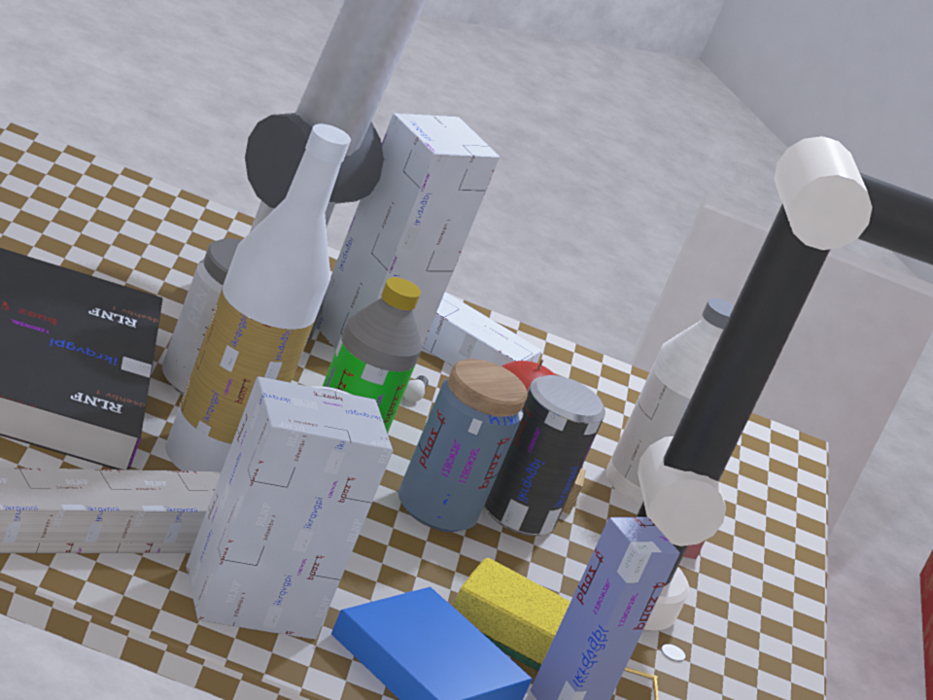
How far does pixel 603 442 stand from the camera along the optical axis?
7.967 feet

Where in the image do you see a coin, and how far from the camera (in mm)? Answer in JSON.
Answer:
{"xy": [673, 652], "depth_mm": 2157}

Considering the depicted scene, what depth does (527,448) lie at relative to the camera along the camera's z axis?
7.225 feet

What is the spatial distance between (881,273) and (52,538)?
1.852m

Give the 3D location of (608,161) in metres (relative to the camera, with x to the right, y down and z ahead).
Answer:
(0.266, -0.352, 5.045)

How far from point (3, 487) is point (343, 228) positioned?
246.0cm

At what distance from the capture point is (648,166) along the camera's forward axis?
509.6 centimetres

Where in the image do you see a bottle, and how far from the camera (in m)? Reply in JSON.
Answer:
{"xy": [379, 349], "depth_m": 2.193}

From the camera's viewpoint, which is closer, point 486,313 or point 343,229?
point 486,313

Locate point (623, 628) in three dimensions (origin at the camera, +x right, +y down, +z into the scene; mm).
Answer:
(115, 204, 1980)

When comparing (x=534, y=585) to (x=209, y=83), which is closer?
(x=534, y=585)

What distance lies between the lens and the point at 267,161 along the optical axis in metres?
2.297

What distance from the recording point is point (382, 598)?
207.8 cm

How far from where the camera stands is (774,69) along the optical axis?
5.507 metres

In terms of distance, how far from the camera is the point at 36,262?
2269 mm

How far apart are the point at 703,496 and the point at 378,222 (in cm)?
41.6

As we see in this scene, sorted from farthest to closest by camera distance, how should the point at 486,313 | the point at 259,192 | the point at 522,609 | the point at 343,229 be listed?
the point at 343,229 > the point at 486,313 > the point at 259,192 > the point at 522,609

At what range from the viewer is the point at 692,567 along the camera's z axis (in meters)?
2.292

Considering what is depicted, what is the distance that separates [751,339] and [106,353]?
0.522 m
